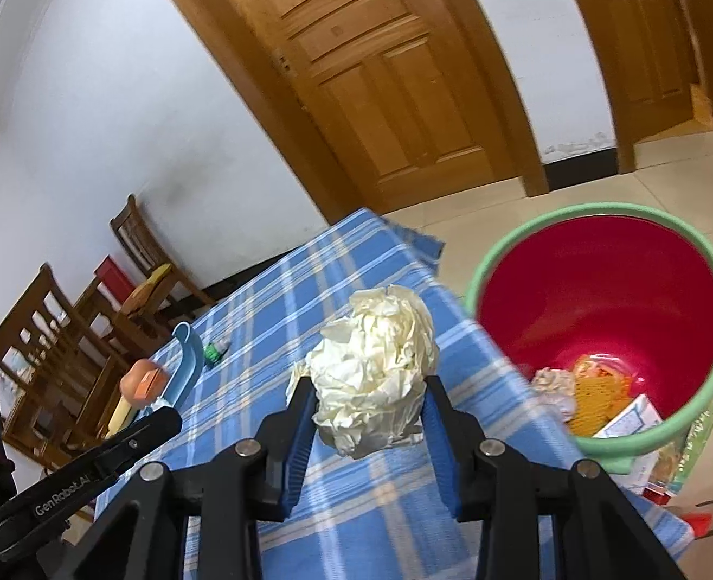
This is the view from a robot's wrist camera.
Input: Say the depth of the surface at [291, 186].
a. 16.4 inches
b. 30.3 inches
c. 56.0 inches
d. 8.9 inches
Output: c. 56.0 inches
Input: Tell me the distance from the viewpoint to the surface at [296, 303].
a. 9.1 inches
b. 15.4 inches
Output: b. 15.4 inches
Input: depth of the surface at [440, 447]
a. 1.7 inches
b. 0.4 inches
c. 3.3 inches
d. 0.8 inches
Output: c. 3.3 inches
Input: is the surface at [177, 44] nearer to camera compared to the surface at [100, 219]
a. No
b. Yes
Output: b. Yes
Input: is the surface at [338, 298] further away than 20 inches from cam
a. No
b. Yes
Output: a. No
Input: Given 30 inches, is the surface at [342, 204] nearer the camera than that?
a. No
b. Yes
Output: a. No
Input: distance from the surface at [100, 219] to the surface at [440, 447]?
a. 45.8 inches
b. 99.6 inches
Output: b. 99.6 inches
